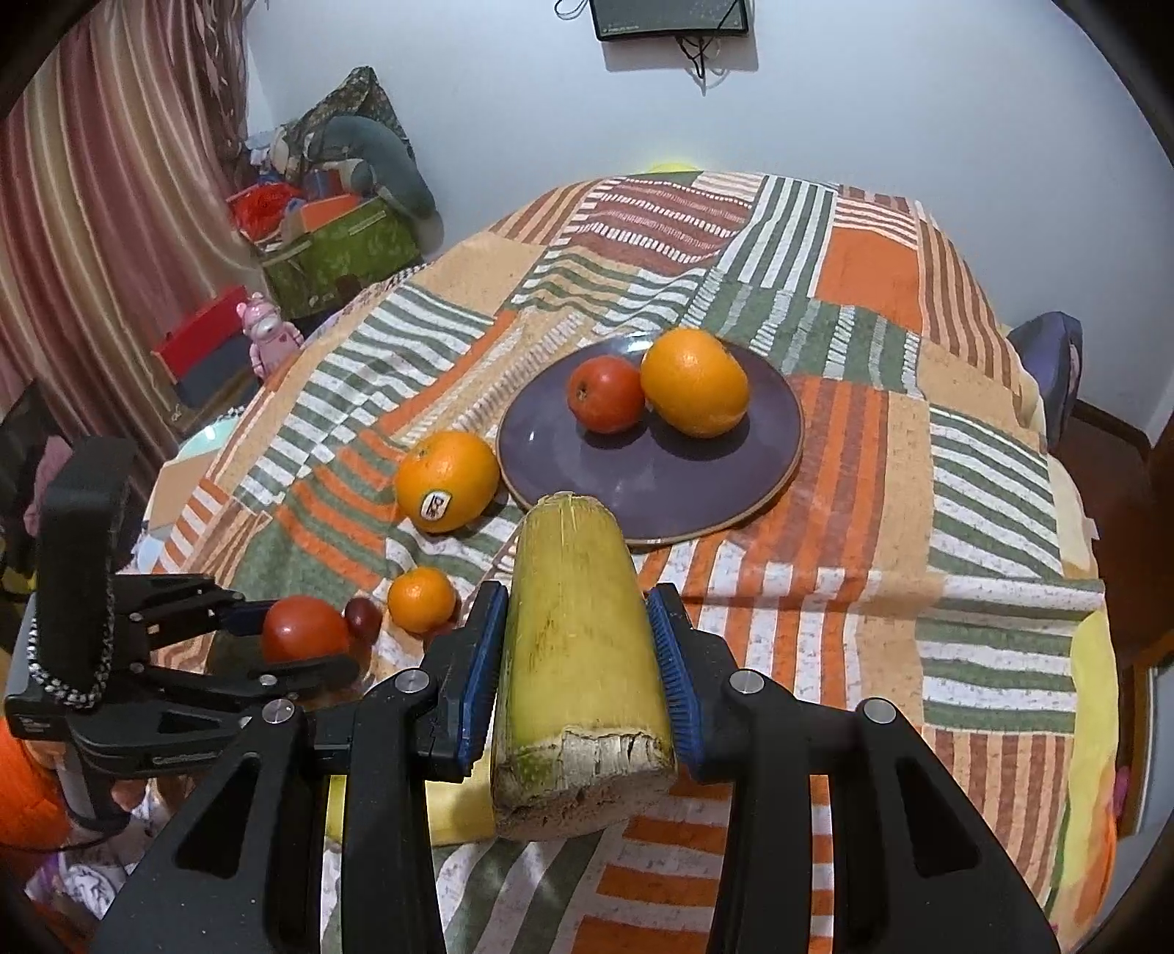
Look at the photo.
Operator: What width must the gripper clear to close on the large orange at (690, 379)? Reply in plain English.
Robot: Somewhere near 6.8 cm.
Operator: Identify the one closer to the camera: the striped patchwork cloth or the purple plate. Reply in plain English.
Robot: The striped patchwork cloth is closer to the camera.
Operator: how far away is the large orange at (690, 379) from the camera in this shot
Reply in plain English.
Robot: Maybe 24.0 cm.
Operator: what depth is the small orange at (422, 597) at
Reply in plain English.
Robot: It's 20.2 cm away.
